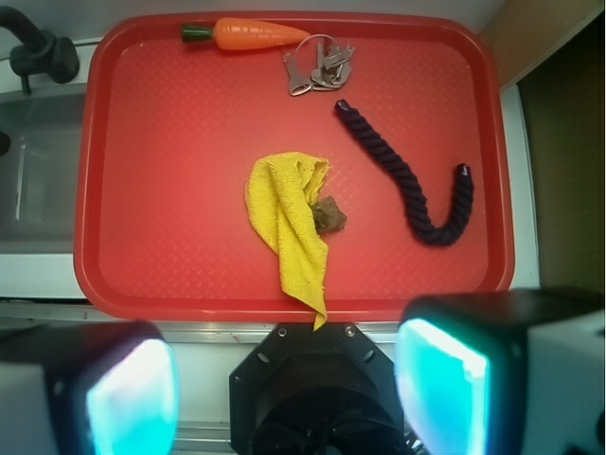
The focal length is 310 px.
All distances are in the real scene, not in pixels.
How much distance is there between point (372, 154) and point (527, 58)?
0.162 meters

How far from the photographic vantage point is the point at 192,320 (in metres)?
0.274

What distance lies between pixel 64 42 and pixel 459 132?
401 millimetres

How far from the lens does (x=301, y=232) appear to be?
25.6cm

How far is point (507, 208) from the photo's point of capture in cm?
28.1

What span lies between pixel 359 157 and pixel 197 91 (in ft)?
0.560

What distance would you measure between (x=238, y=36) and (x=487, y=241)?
1.003 feet

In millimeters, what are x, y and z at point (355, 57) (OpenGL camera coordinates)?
(68, 175, -306)

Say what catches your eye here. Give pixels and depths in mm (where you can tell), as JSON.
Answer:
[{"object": "silver keys", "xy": [321, 66], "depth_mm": 302}, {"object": "carrot", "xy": [248, 32], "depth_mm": 286}, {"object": "open tray", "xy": [143, 171], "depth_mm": 295}, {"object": "rope", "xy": [407, 181]}]

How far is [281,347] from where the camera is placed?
265 millimetres

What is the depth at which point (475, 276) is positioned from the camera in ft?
0.941

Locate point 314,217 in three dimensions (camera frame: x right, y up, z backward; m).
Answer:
(0.023, 0.012, -0.267)

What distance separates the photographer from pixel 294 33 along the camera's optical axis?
0.965ft

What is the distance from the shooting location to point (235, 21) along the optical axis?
28.3cm

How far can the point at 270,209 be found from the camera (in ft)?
0.886
